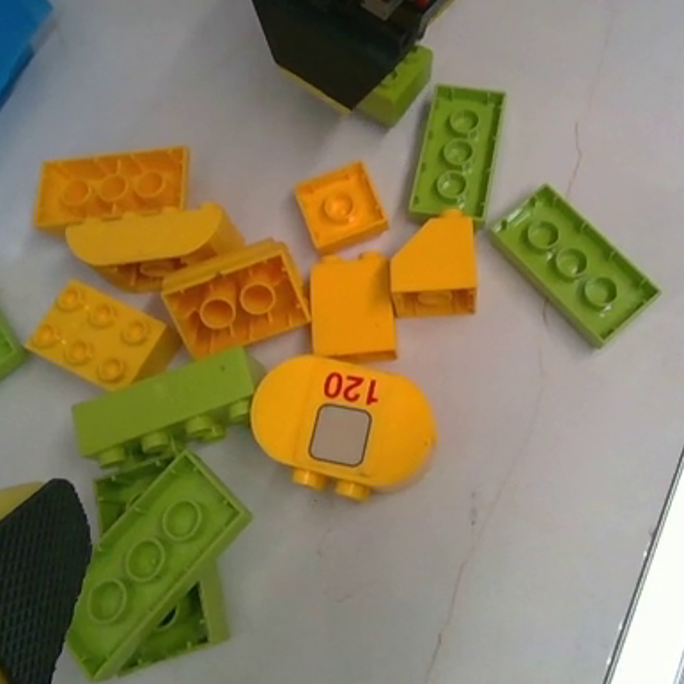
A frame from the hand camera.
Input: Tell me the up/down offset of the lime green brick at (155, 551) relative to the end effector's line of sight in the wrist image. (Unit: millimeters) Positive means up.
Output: -110
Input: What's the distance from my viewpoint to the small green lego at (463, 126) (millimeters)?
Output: 307
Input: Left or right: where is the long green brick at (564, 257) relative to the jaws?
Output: right
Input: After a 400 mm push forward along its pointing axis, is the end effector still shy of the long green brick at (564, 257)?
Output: No
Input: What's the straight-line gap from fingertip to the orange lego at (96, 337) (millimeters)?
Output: 212
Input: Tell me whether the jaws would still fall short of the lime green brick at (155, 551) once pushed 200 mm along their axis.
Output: No
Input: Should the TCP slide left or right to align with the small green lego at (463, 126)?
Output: right
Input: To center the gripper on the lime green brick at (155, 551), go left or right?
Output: left
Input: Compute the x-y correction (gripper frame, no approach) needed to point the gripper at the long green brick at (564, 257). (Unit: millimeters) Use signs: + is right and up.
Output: (59, -49)
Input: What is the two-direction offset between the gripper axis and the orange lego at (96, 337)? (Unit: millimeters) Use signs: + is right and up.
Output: (-124, -71)
